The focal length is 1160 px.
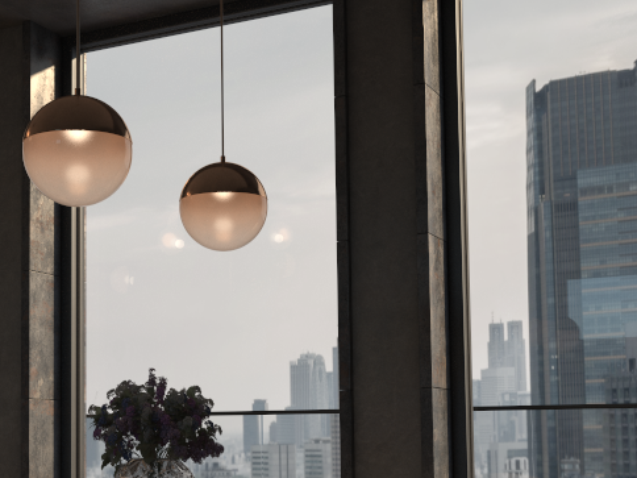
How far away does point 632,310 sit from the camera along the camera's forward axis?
4587 mm

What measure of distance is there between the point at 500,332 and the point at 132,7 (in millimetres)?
2259

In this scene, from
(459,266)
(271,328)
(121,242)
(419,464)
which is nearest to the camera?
(419,464)

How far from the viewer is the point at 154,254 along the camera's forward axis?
5.43 metres

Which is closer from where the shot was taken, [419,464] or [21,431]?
[419,464]

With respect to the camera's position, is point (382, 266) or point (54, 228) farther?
point (54, 228)

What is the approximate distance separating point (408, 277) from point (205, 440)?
2093mm

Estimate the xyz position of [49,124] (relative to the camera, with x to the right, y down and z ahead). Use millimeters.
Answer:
(-561, -240, 2410)

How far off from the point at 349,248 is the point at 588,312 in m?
0.96

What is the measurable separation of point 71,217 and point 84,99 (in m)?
3.22

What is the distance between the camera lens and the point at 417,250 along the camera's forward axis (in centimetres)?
463

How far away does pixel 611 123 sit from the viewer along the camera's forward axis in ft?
15.5

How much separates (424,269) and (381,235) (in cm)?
24

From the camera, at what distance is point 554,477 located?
459 centimetres

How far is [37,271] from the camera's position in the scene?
5400mm

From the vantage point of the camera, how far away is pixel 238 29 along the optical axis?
5.44m

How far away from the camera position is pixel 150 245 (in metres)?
5.45

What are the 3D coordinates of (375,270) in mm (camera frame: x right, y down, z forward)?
(225, 129, 4716)

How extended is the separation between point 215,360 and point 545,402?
147 cm

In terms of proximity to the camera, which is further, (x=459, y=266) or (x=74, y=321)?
(x=74, y=321)

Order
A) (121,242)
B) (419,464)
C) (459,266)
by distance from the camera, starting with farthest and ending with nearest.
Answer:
(121,242) → (459,266) → (419,464)

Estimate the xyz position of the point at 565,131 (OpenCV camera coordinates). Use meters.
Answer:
(0.96, -0.42, 4.79)

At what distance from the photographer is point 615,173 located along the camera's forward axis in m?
4.69
